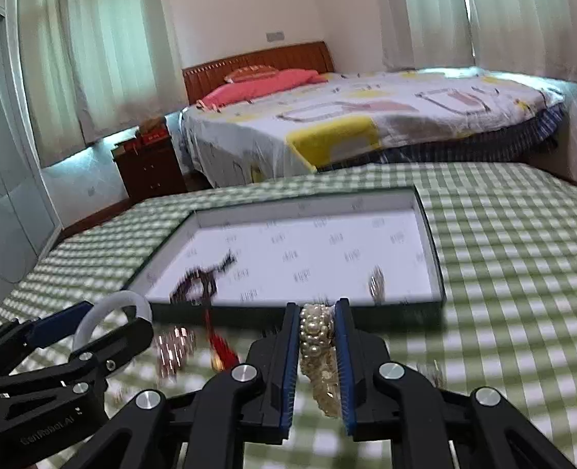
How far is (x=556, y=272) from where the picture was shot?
0.749 feet

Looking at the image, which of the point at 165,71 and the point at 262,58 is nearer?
the point at 165,71

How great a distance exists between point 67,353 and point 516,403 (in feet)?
1.457

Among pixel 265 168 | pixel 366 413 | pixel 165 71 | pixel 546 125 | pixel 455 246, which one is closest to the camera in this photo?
pixel 366 413

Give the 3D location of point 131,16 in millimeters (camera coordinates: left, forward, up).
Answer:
(1304, 1830, 1721)

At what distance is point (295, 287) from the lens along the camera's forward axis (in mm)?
314

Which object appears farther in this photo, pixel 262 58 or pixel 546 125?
pixel 262 58

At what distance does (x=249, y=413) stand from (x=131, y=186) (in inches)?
93.32

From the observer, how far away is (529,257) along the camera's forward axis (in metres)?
0.260

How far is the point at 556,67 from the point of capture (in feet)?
2.950

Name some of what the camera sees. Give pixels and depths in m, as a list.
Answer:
- shallow green white-lined tray (431, 251): 0.268 m

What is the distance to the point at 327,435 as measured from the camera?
175mm

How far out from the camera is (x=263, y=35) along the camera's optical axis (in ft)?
7.998

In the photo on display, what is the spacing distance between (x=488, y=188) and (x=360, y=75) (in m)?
2.262

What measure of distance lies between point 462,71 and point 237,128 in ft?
4.753

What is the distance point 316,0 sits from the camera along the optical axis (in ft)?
7.993

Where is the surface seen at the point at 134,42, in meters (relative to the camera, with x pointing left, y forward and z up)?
(1.265, 1.941, 1.512)

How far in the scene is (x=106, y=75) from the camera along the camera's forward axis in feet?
6.340
